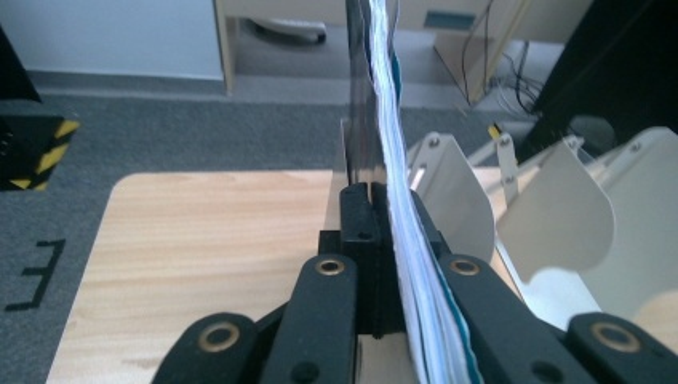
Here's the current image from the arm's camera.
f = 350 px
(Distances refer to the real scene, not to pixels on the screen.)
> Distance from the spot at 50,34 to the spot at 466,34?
1.6 metres.
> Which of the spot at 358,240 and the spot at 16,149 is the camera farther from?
The spot at 16,149.
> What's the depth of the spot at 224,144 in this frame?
1.3 metres.
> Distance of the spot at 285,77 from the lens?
1.7 metres.
